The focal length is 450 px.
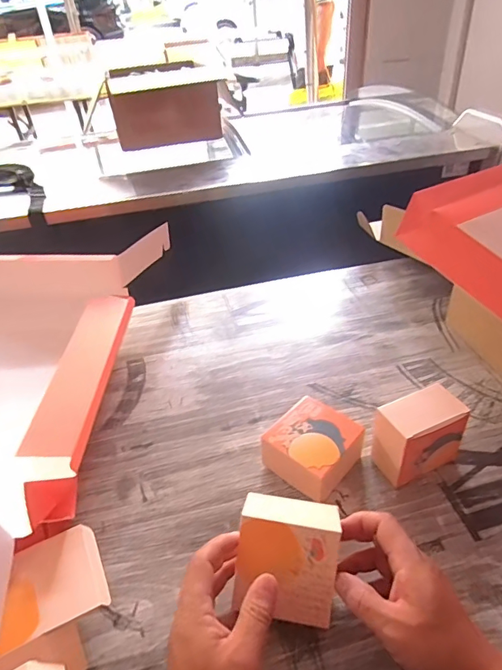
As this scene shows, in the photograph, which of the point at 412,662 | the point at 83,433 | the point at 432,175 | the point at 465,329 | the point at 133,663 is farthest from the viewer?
the point at 432,175

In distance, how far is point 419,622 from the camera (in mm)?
323

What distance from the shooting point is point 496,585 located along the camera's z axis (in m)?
0.42

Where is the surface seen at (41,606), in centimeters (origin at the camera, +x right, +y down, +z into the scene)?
(-18.2, 23.5, 38.6)

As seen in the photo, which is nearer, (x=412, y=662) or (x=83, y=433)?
(x=412, y=662)

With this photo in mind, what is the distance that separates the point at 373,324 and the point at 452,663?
0.51 m

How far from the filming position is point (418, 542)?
45.9 cm

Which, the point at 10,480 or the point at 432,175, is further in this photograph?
the point at 432,175

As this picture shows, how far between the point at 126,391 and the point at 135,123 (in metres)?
0.94

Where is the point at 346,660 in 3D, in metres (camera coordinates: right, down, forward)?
(0.082, 0.279, 0.380)

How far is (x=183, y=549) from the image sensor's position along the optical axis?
0.47 meters

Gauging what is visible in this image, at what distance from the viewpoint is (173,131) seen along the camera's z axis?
1.33m

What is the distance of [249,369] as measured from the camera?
0.68m

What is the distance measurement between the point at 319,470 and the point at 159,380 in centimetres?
30.2

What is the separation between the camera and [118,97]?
1.24 metres

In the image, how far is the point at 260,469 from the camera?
538mm

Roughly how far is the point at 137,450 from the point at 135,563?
5.80 inches

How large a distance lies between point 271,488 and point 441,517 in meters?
0.18

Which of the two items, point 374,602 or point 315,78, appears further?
point 315,78

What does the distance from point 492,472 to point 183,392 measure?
1.338 ft

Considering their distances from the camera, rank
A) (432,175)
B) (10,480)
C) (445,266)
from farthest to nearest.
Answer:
(432,175), (445,266), (10,480)

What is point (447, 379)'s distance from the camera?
632mm

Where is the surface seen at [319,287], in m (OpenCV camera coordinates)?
(0.130, -0.089, 0.848)
